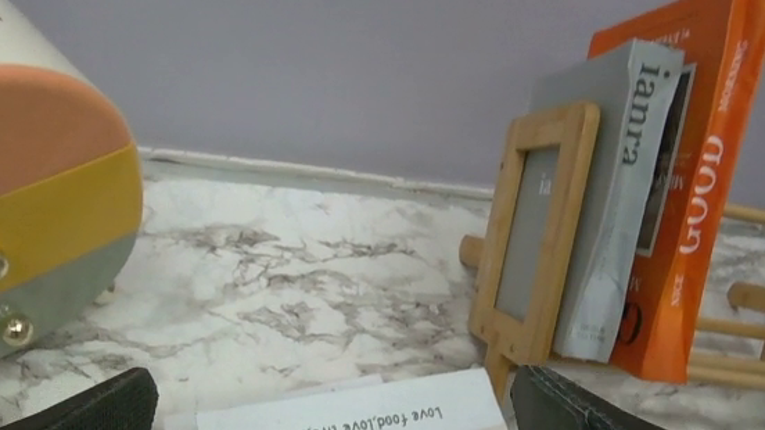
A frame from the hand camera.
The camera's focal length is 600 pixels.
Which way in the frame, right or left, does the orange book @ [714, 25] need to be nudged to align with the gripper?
left
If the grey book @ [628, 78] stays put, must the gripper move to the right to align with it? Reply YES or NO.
YES
